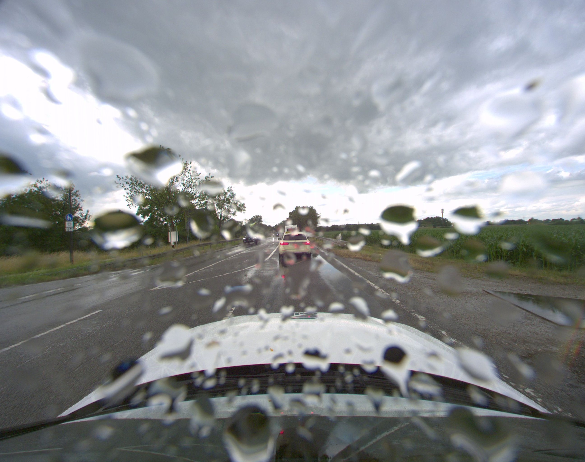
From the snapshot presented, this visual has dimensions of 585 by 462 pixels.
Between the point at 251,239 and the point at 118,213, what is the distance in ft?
82.1

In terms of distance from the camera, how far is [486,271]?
8918 mm

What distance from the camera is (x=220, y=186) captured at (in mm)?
39620

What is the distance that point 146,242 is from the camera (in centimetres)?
4089

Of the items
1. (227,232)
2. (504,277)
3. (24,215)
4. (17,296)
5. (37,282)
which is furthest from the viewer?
(227,232)

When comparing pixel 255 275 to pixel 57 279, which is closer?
pixel 255 275

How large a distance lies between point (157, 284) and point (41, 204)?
110 feet

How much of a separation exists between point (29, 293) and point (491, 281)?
14.6 meters

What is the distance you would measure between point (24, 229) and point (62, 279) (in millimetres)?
28019

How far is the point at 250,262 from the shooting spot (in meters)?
11.0

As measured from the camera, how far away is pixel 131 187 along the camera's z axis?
989 inches

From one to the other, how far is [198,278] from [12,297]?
192 inches

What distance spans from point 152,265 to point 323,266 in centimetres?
1009

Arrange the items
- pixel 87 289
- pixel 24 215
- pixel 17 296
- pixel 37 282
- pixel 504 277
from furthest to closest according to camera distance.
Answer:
pixel 24 215 → pixel 37 282 → pixel 504 277 → pixel 17 296 → pixel 87 289

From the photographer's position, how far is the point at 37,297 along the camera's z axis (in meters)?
5.83

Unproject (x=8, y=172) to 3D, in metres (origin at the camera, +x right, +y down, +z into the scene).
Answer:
(-33.66, -6.57, 25.54)

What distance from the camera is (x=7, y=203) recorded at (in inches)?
960

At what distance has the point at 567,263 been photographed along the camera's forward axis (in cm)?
884

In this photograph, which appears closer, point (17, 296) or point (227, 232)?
point (17, 296)

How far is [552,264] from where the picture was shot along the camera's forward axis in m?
9.53

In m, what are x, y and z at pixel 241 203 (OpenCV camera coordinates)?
(-10.38, -4.82, 41.23)

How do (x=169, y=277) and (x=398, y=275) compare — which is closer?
(x=398, y=275)

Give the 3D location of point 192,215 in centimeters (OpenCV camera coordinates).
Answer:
(-1293, -177, 2711)
